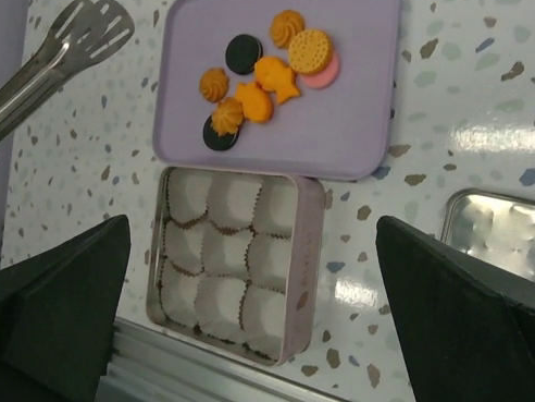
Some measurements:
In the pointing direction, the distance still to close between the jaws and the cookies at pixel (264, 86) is 28.9 centimetres.
